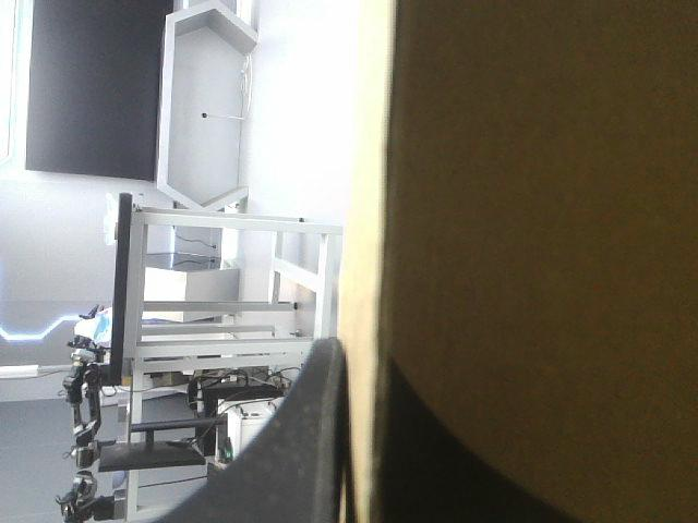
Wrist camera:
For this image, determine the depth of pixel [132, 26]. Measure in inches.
216.2 in.
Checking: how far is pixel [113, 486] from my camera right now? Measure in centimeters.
280.2 cm.
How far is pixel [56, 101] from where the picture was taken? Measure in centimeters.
531.7 cm.
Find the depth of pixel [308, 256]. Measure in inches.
130.8 in.
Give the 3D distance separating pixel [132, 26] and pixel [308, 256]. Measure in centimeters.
365.8 cm.
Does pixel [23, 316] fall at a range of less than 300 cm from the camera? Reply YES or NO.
NO.
